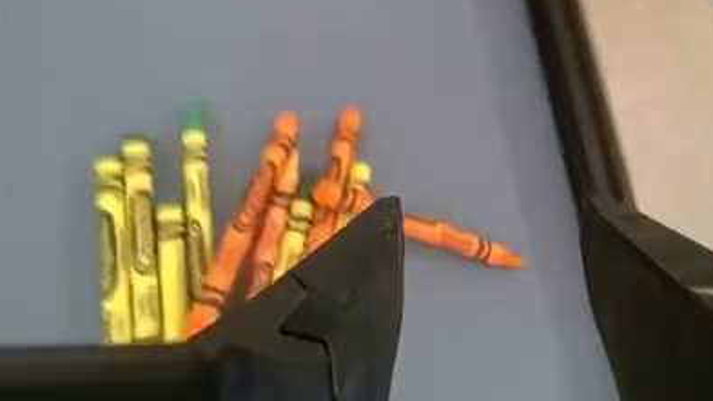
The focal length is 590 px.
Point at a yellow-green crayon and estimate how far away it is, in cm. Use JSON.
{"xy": [198, 193], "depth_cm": 20.8}
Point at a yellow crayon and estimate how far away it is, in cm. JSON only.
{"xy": [136, 149], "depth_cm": 20.5}
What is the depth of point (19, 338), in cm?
18.3
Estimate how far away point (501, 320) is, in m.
0.239
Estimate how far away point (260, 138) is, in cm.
22.8
